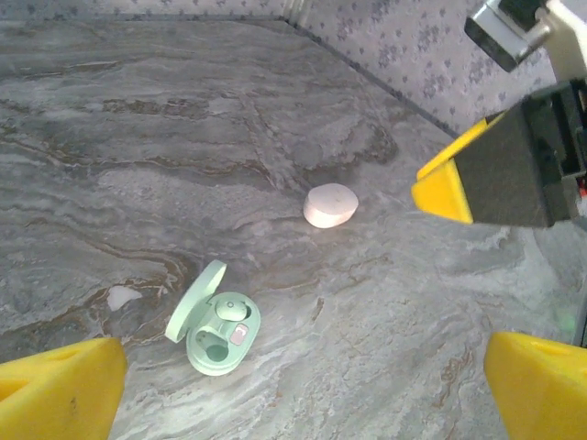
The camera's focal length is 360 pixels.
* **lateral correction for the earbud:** Left
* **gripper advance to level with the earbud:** 0.13 m
